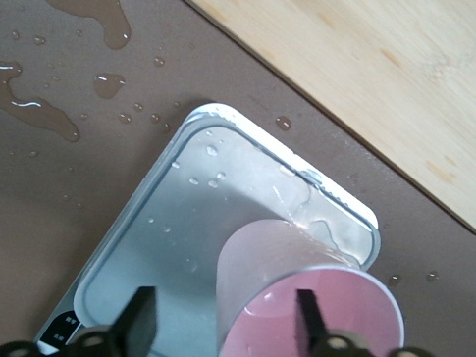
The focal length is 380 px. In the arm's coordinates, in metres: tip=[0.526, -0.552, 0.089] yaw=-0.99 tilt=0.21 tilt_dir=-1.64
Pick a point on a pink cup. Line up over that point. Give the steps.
Pink cup: at (269, 260)
Spot straight below the gripper: (225, 320)
Gap right in the image ≈ 0.018 m
Gap up in the image ≈ 0.030 m
Image right, in the arm's axes = (cos(yaw), sin(yaw)) = (cos(-0.99), sin(-0.99)) = (0.549, -0.836)
Image up, in the arm's axes = (-sin(yaw), cos(yaw)) = (0.836, 0.549)
Move = gap right × image right + gap up × image up = 0.018 × (0.549, -0.836) + 0.030 × (0.836, 0.549) = (0.035, 0.001) m
New position = tip + move = (0.526, -0.552) + (0.035, 0.001) = (0.561, -0.551) m
Distance to move = √(0.035² + 0.001²) = 0.035 m
Lined up before moving (within 0.02 m)? 0.035 ≥ 0.02, so no
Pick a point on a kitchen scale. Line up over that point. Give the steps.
Kitchen scale: at (223, 177)
Spot straight below the gripper: (225, 320)
Gap right in the image ≈ 0.007 m
Gap up in the image ≈ 0.051 m
Image right, in the arm's axes = (cos(yaw), sin(yaw)) = (cos(-0.99), sin(-0.99)) = (0.549, -0.836)
Image up, in the arm's axes = (-sin(yaw), cos(yaw)) = (0.836, 0.549)
Move = gap right × image right + gap up × image up = 0.007 × (0.549, -0.836) + 0.051 × (0.836, 0.549) = (0.046, 0.022) m
New position = tip + move = (0.526, -0.552) + (0.046, 0.022) = (0.572, -0.530) m
Distance to move = √(0.046² + 0.022²) = 0.051 m
Lined up before moving (within 0.02 m)? 0.051 ≥ 0.02, so no
